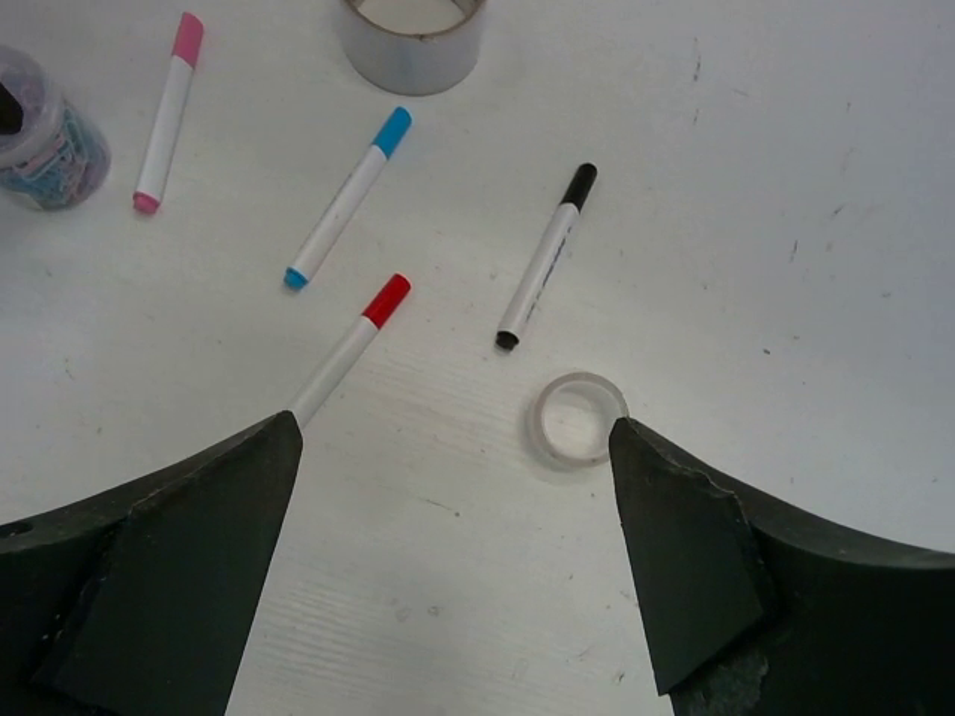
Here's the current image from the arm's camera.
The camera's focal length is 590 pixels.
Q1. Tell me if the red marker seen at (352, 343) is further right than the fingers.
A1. no

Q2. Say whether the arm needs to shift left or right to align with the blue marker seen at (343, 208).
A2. Left, judging by the image.

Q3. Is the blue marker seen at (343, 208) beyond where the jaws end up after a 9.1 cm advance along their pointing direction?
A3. yes

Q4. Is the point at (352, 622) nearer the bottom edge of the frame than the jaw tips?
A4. Yes.

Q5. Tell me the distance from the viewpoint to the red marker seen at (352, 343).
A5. Roughly 30.7 cm from the viewpoint.

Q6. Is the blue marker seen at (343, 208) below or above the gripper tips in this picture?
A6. The blue marker seen at (343, 208) appears above the gripper tips in the picture.

